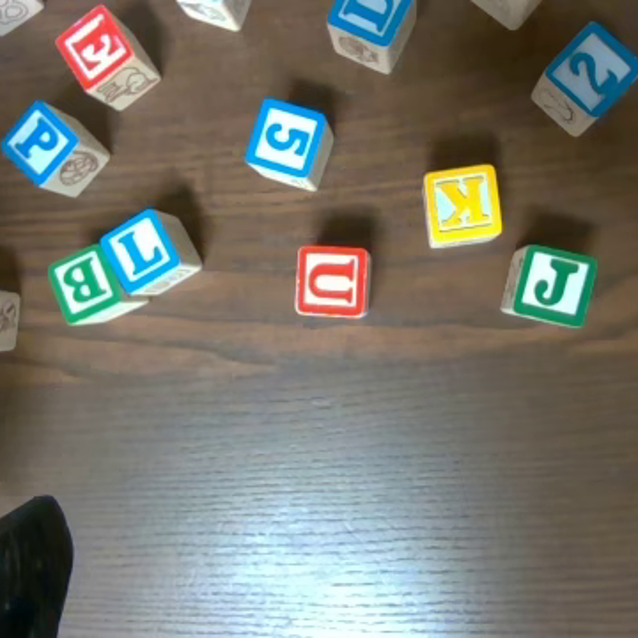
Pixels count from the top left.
the yellow cube at 461,188 offset from fingertips along pointing direction = 17.3 cm
the yellow cube at 461,188 offset left or right of the gripper = right by 5.0 cm
